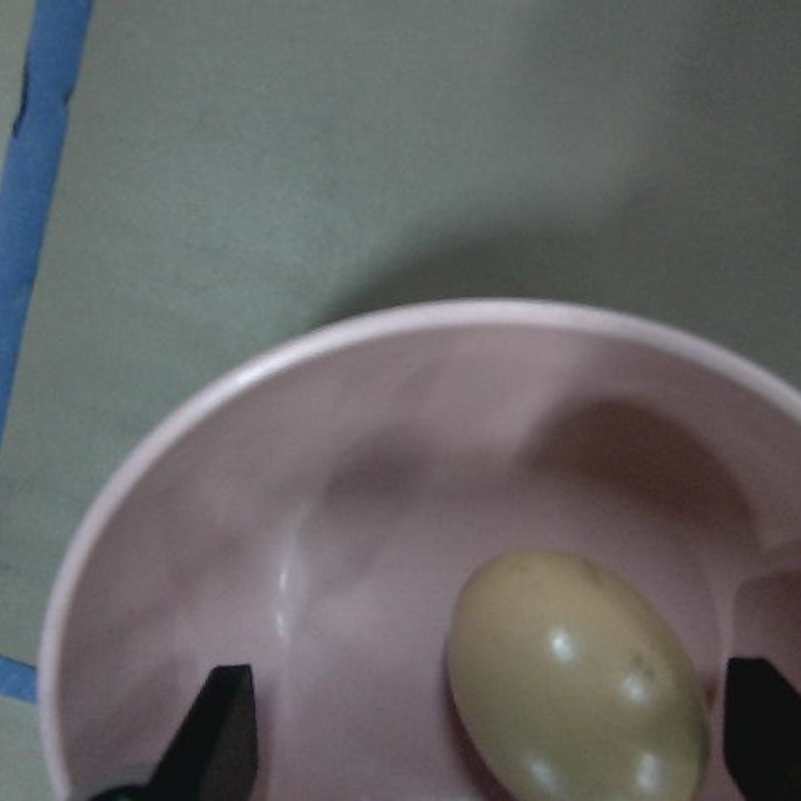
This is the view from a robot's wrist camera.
How far should you strafe to line up with the brown egg located at (576, 688)?
1.4 cm to the right
